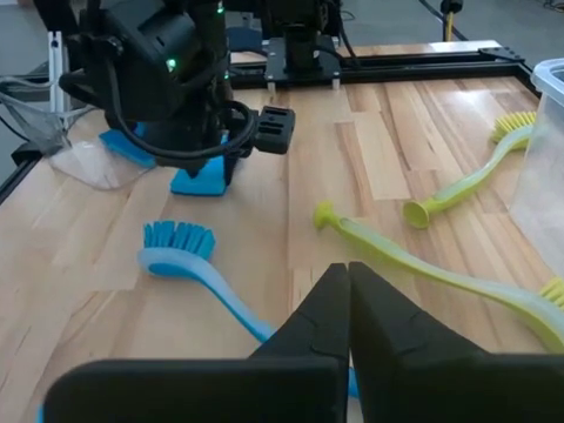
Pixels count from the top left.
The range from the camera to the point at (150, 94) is 0.266 m.
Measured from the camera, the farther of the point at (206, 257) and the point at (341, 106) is the point at (341, 106).
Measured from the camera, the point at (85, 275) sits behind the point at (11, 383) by 0.074 m.
